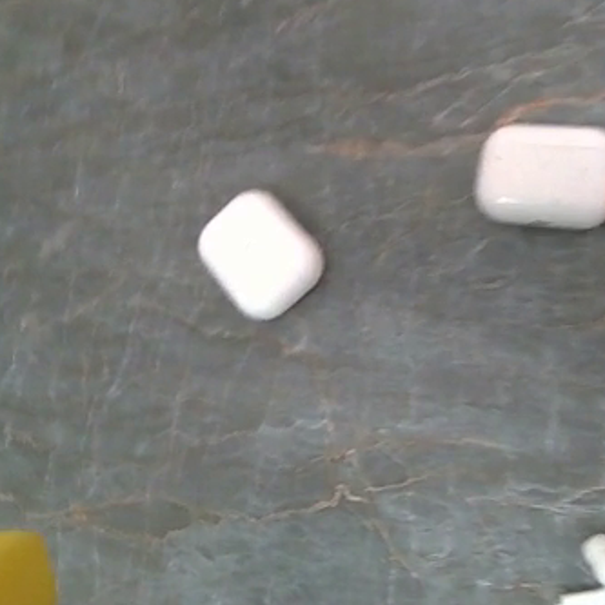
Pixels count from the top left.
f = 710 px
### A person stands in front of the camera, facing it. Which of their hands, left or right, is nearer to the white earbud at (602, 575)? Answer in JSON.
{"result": "left"}

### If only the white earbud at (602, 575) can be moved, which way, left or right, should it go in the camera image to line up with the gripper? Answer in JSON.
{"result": "left"}

